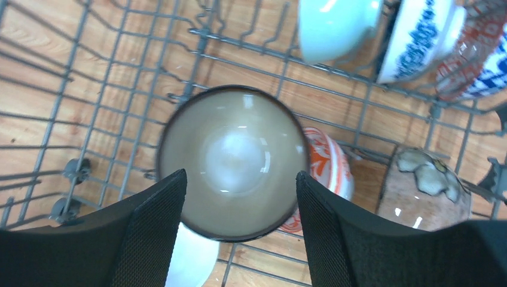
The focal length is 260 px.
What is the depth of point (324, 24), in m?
0.24
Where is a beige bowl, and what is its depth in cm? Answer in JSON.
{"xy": [233, 139], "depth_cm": 19.8}
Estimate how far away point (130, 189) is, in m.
0.35
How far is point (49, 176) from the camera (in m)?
0.35
